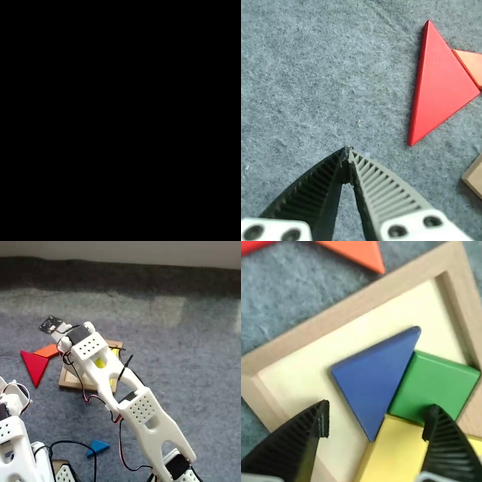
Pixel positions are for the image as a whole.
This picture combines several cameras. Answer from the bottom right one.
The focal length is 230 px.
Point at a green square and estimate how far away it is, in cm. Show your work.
Pixel: (435, 387)
Edges: (419, 424), (448, 360)
Size in pixels = sqrt((448 - 419)^2 + (424 - 360)^2) = 70 px
True size: about 3.7 cm
Depth = focal length * true size / size in pixels = 230 * 3.7 / 70 = 12.2 cm
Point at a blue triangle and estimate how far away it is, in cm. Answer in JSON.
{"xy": [377, 377], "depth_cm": 11.2}
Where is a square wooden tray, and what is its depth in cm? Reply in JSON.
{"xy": [343, 308], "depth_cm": 10.0}
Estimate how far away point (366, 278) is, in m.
0.104
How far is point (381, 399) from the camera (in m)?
0.116
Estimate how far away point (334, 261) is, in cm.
10.2
